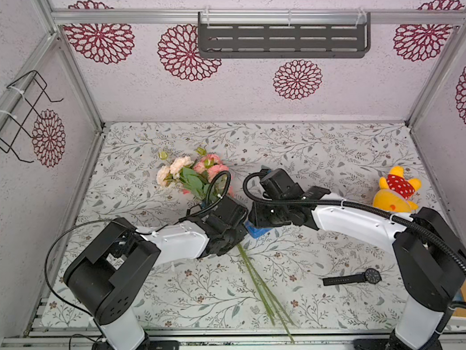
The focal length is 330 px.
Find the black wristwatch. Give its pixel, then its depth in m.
(372, 275), 0.873 m
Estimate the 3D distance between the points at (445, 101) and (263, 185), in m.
0.76
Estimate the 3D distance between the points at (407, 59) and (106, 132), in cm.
108.5
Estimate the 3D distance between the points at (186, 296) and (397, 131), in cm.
92.8
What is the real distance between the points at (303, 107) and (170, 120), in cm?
50.9
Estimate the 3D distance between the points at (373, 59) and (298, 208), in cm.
67.8
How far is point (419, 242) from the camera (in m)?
0.47
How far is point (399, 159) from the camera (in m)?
1.14
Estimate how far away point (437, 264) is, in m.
0.48
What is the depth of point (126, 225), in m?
0.52
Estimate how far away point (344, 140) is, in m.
1.19
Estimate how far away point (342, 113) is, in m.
1.27
